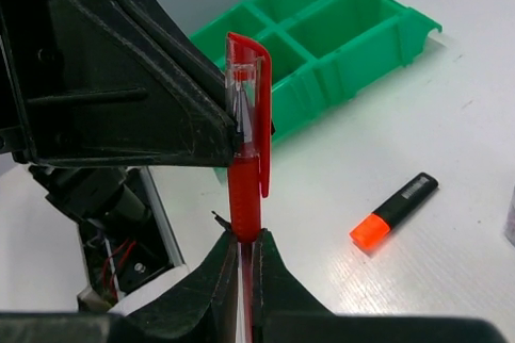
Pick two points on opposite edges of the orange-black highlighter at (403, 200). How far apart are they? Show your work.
Real size ≈ 10.6 cm
Endpoints: (357, 244), (430, 176)
Size in the image = √((430 − 357)² + (244 − 176)²) = 100 px
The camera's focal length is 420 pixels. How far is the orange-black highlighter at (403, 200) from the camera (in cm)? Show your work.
Depth = focal length × real size / size in the image = 420 × 10.6 / 100 = 44.5 cm
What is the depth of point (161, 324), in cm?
7.0
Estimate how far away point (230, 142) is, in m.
0.124
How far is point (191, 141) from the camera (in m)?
0.129
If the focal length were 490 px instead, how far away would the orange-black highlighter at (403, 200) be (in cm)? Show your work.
Depth = focal length × real size / size in the image = 490 × 10.6 / 100 = 51.9 cm
